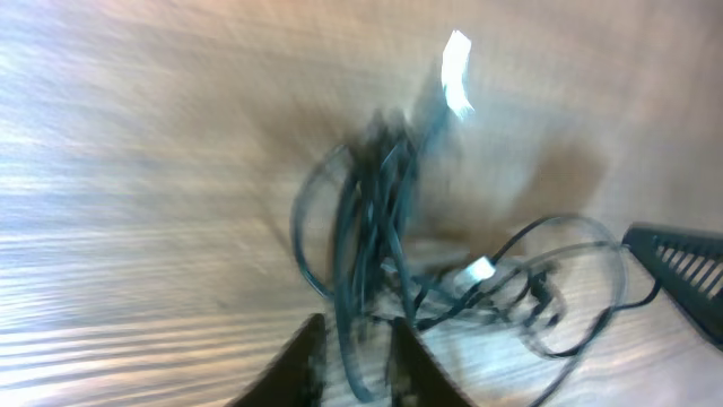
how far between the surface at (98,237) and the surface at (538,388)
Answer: That's roughly 33.5 cm.
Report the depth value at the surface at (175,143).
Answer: That's 14.7 cm.
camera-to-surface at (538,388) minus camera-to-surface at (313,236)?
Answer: 12.6 cm more distance.
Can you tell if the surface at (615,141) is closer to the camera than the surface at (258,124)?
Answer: no
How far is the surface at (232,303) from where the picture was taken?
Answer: That's 17.0 cm.
